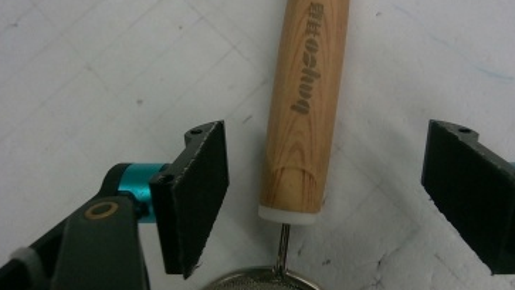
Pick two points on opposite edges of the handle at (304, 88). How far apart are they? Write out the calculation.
Real size ≈ 2.2 cm
Endpoints: (273, 84), (337, 93)
Size in pixels = sqrt((337 - 273)^2 + (93 - 84)^2) = 65 px
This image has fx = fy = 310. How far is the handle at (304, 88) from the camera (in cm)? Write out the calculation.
Depth = focal length * real size / size in pixels = 310 * 2.2 / 65 = 10.5 cm
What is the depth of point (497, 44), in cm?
12.0
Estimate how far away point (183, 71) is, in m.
0.12
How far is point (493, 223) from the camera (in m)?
0.07
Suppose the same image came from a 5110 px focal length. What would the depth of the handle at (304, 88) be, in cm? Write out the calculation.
Depth = focal length * real size / size in pixels = 5110 * 2.2 / 65 = 173.0 cm
